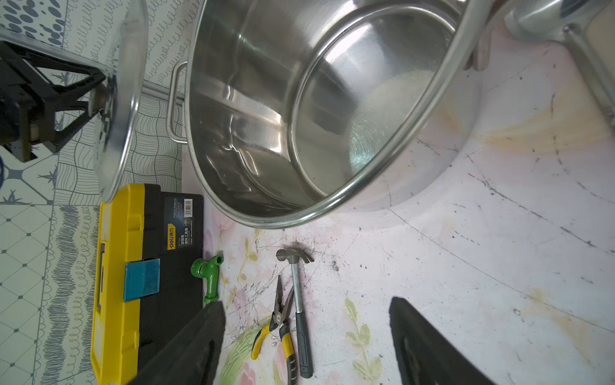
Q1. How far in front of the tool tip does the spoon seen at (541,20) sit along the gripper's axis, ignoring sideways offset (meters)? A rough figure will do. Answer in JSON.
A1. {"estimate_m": 0.14}

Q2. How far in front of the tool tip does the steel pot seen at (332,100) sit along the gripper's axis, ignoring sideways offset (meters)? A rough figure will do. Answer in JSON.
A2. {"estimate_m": 0.28}

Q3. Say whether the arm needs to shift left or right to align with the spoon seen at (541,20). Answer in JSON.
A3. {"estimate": "right"}

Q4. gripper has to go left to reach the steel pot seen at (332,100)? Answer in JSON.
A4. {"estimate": false}

